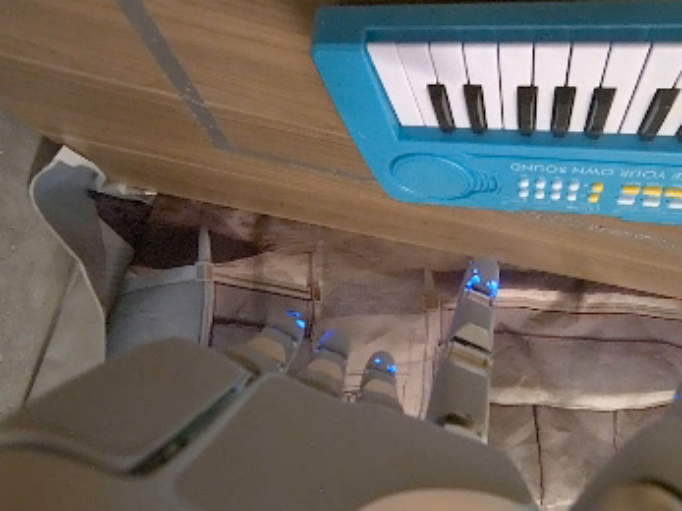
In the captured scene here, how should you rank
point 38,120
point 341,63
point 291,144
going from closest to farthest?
point 341,63
point 291,144
point 38,120

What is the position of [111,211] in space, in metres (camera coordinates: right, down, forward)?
(-0.326, -0.055, 0.731)

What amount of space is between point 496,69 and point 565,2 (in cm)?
3.7

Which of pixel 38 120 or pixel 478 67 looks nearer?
pixel 478 67

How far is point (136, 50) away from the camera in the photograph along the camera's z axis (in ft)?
1.16

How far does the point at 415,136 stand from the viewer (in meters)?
0.27

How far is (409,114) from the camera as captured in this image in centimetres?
26.0

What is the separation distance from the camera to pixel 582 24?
0.18 metres

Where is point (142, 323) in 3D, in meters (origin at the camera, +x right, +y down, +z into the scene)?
(-0.265, 0.091, 0.665)

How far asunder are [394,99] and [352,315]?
0.45 m

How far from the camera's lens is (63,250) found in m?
0.68

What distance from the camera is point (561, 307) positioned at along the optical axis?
2.355 feet

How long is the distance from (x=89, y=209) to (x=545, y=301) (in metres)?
0.71

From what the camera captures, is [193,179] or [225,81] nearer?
[225,81]

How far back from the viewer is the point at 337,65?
0.772 ft

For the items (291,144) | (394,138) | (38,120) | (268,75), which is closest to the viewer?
(394,138)

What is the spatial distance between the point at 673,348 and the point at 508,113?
73.2 centimetres

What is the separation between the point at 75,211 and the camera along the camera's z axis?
2.206 ft

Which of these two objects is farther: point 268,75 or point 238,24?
point 268,75

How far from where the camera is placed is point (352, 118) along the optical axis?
270mm

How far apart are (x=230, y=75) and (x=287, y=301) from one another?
397 mm

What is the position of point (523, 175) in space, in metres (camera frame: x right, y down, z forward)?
(0.119, -0.048, 0.271)

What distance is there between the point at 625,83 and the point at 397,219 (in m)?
0.41
